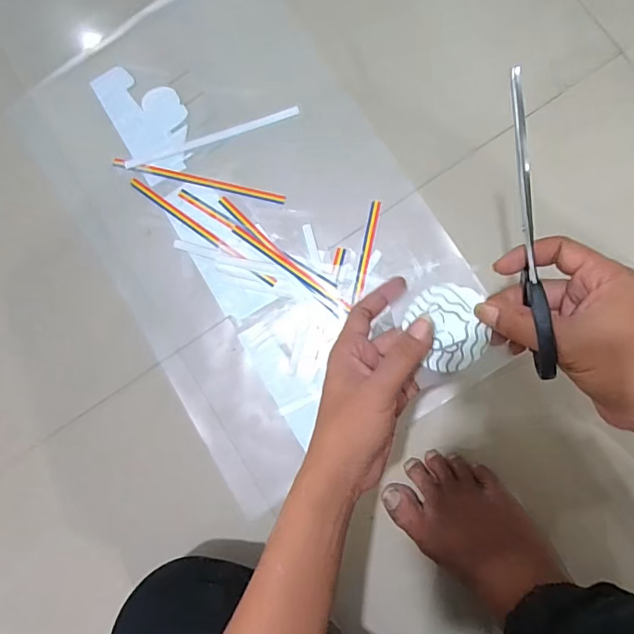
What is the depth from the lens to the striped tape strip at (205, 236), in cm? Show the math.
Edge pixels: (130, 180), (274, 284)
Actual span across the view ≈ 21.1 cm
Span in pixels = √((274 − 130)² + (284 − 180)²) = 178 px
Focal length ≈ 470 px
Depth = focal length × actual span ÷ span in pixels = 470 × 21.1 ÷ 178 = 55.7 cm
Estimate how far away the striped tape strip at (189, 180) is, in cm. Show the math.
Edge pixels: (112, 161), (285, 201)
Actual span across the view ≈ 21.5 cm
Span in pixels = √((285 − 112)² + (201 − 161)²) = 178 px
Depth = focal length × actual span ÷ span in pixels = 470 × 21.5 ÷ 178 = 56.8 cm
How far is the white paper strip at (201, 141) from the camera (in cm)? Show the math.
Edge pixels: (124, 167), (299, 110)
Actual span across the view ≈ 22.2 cm
Span in pixels = √((299 − 124)² + (167 − 110)²) = 184 px
Depth = focal length × actual span ÷ span in pixels = 470 × 22.2 ÷ 184 = 56.7 cm
